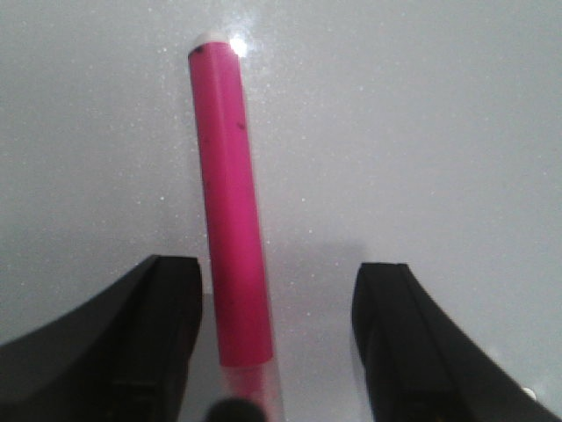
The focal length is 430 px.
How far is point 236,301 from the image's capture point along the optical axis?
0.123 m

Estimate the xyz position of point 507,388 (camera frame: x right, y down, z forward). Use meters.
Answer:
(0.037, 0.032, 0.070)

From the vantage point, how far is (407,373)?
2.99 inches

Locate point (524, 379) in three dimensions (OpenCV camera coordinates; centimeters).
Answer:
(7.1, 5.5, 12.6)

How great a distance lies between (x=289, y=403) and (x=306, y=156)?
0.074 meters

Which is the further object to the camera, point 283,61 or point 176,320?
point 283,61

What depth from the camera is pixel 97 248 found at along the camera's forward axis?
0.134 meters

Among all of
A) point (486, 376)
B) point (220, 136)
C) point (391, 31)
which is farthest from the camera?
point (391, 31)

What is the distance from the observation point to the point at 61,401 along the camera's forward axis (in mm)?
64

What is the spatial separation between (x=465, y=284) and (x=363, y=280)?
0.043 metres

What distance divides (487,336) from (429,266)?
2.5 cm

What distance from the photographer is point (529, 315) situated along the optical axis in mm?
129

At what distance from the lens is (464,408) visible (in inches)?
2.65

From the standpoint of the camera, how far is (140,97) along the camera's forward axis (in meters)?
0.141

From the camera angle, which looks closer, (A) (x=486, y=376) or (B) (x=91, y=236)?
(A) (x=486, y=376)

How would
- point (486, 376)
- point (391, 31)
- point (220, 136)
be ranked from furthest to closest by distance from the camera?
point (391, 31), point (220, 136), point (486, 376)

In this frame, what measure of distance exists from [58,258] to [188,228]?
0.133 feet

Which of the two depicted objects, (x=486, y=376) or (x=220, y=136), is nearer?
(x=486, y=376)

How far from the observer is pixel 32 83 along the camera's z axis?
143 mm

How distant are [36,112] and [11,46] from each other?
0.026 metres

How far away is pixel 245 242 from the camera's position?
4.93 inches

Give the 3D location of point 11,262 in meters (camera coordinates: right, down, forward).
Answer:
(-0.083, 0.022, 0.133)

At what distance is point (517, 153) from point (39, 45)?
160 mm
